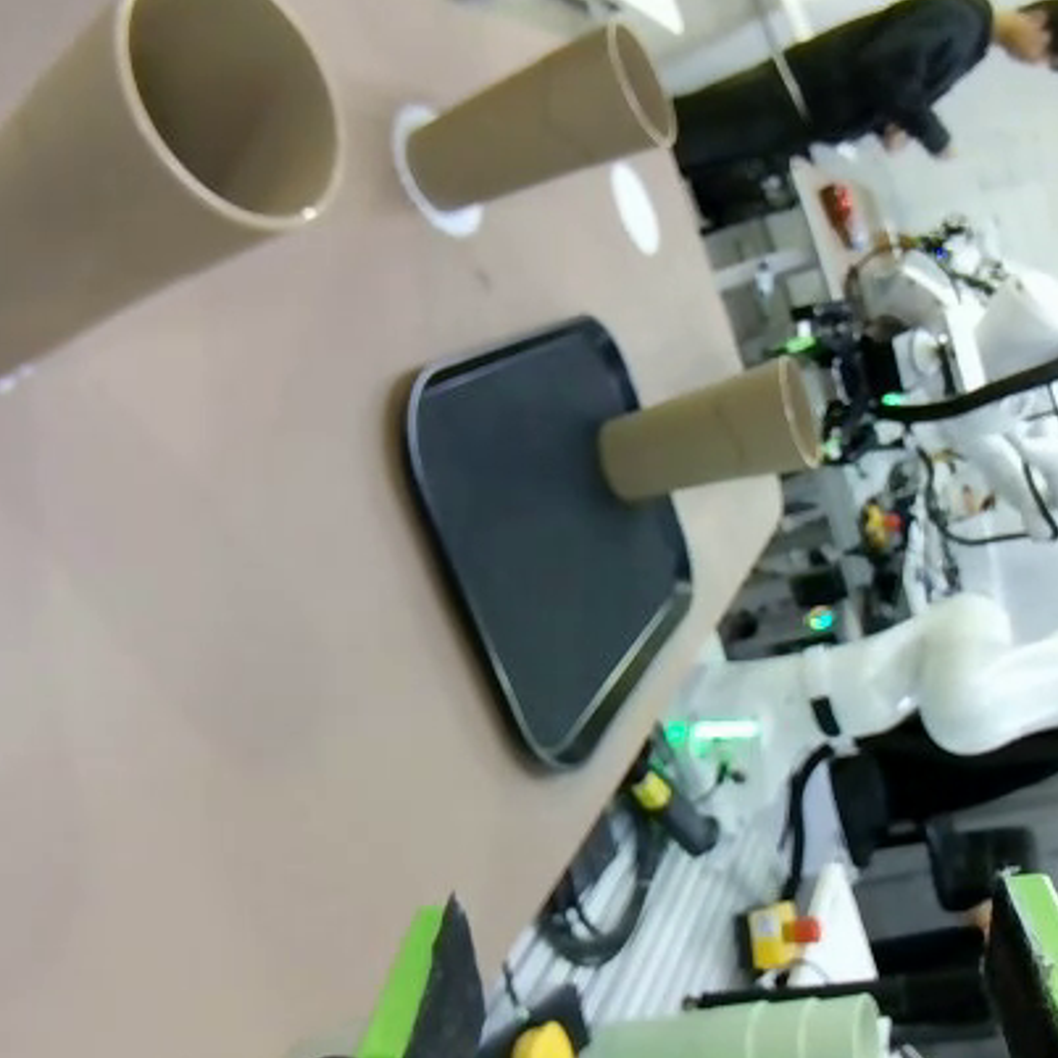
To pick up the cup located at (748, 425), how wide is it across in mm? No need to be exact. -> 67 mm
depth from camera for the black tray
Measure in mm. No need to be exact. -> 668 mm
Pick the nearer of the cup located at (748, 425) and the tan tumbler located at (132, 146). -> the tan tumbler
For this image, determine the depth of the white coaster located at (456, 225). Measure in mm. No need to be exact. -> 613 mm
